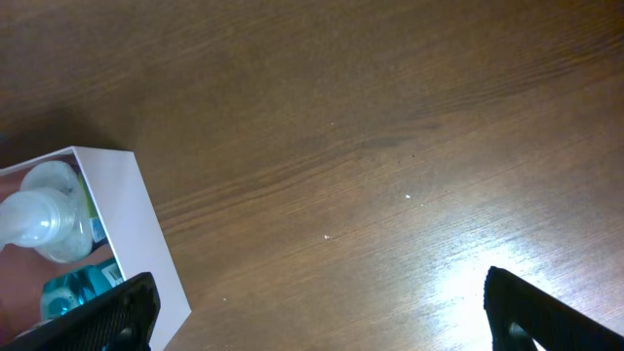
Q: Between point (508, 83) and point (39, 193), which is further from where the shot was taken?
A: point (508, 83)
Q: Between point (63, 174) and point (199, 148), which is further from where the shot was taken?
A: point (199, 148)
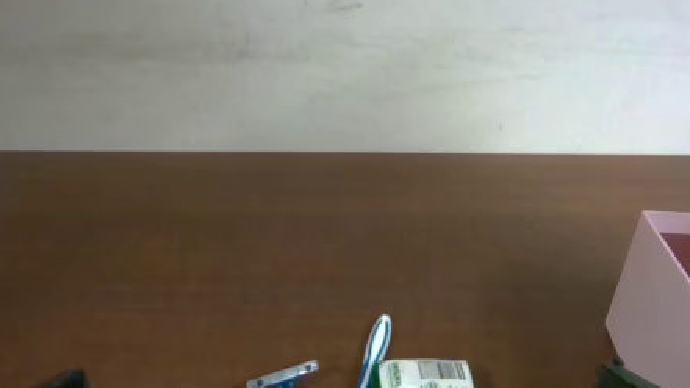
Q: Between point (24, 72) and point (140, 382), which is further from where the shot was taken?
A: point (24, 72)
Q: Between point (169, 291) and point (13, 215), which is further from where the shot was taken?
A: point (13, 215)
